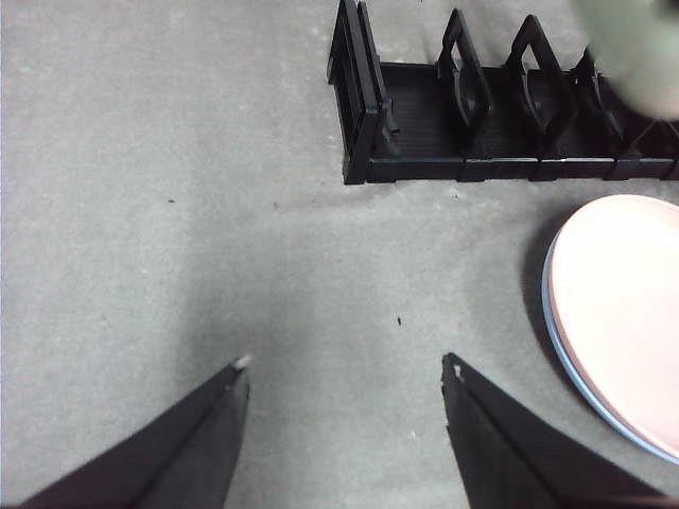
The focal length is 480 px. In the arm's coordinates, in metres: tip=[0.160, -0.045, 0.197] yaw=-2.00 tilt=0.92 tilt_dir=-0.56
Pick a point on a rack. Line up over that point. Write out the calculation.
Rack: pixel (453, 119)
Spot straight below the gripper: (299, 473)
Offset right in the picture ≈ 0.118 m
Offset up in the picture ≈ 0.278 m
Picture right, in the arm's axes = (cos(yaw), sin(yaw)) = (cos(-2.00), sin(-2.00)) = (-0.416, -0.909)
Picture up, in the arm's axes = (-sin(yaw), cos(yaw)) = (0.909, -0.416)
Move = offset right × picture right + offset up × picture up = 0.118 × (-0.416, -0.909) + 0.278 × (0.909, -0.416) = (0.204, -0.223) m
New position = tip + move = (0.160, -0.045) + (0.204, -0.223) = (0.364, -0.268) m
Distance to move = √(0.204² + (-0.223)²) = 0.302 m
Lined up before moving (within 0.02 m)? 0.302 ≥ 0.02, so no
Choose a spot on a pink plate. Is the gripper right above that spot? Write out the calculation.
Pink plate: pixel (611, 269)
Spot straight below the gripper: (299, 473)
Offset right in the picture ≈ 0.237 m
Offset up in the picture ≈ 0.149 m
Picture right, in the arm's axes = (cos(yaw), sin(yaw)) = (cos(-2.00), sin(-2.00)) = (-0.416, -0.909)
Picture up, in the arm's axes = (-sin(yaw), cos(yaw)) = (0.909, -0.416)
Move = offset right × picture right + offset up × picture up = 0.237 × (-0.416, -0.909) + 0.149 × (0.909, -0.416) = (0.037, -0.277) m
New position = tip + move = (0.160, -0.045) + (0.037, -0.277) = (0.197, -0.322) m
Distance to move = √(0.037² + (-0.277)²) = 0.279 m
Lined up (within 0.02 m)? 0.279 ≥ 0.02, so no
